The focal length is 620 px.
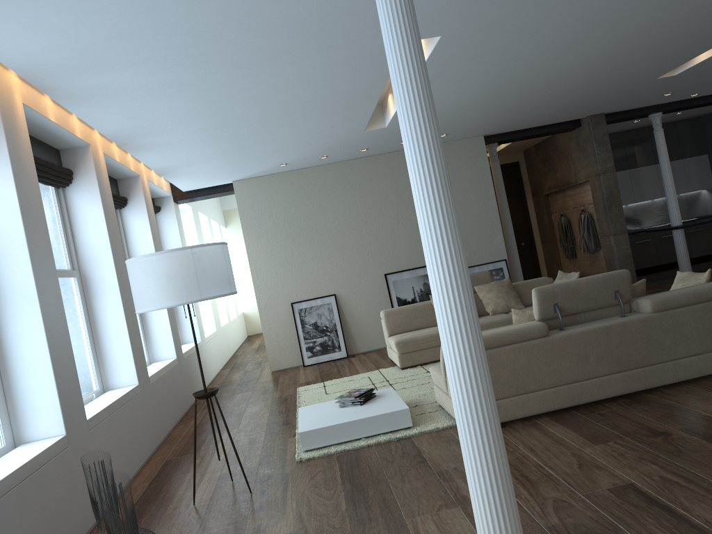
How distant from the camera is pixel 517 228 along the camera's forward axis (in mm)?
12967

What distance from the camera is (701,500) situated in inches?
113

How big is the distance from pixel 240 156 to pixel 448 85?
2844 millimetres

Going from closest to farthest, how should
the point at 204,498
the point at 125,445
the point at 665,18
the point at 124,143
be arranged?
the point at 204,498, the point at 125,445, the point at 665,18, the point at 124,143

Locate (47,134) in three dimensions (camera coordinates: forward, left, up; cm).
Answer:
(527, 263, 113)

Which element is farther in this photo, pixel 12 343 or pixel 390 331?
pixel 390 331

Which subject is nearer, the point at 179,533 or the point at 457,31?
the point at 179,533

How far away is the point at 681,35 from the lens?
20.2 ft

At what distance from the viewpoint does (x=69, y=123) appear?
5377 millimetres

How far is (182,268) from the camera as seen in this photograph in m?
3.98

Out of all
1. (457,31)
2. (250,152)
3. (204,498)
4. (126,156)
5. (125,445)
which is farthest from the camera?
(250,152)

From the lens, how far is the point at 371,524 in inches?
132

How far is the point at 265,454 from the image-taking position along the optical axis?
5096mm

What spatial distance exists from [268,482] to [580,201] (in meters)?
8.61

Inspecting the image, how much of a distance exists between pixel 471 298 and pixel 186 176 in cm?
655

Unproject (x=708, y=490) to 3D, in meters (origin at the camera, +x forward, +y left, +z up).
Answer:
(2.97, -1.70, -1.08)

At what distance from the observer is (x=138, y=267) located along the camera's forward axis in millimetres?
4022

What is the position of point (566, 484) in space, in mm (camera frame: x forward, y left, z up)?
(3360, -1146, -1184)

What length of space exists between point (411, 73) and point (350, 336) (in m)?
7.31

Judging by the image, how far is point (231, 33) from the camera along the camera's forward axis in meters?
3.92

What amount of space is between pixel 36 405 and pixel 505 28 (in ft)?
14.4

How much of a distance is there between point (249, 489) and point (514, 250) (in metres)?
7.17

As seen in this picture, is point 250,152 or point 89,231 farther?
point 250,152
